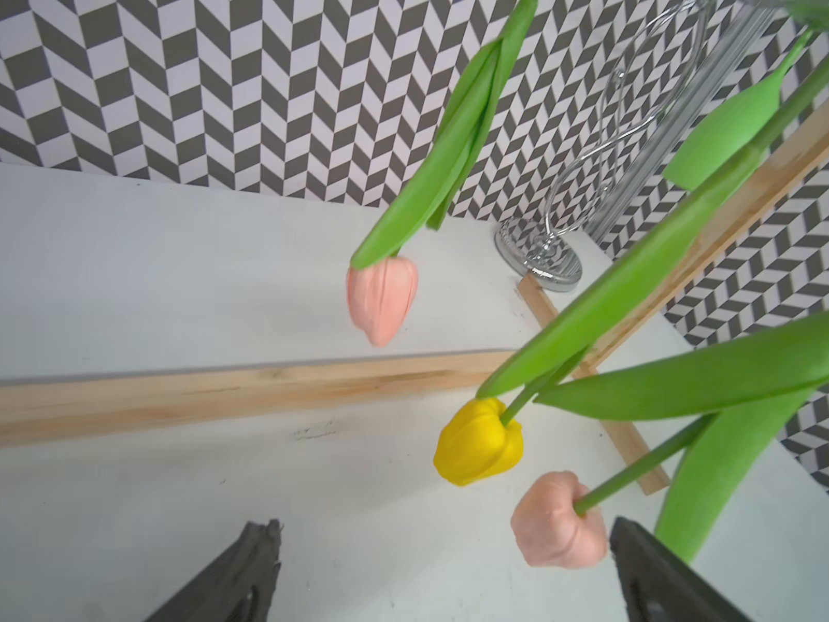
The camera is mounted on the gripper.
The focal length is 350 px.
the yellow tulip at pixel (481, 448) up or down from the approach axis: down
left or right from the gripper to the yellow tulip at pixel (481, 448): right
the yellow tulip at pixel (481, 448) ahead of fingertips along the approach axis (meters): 0.06
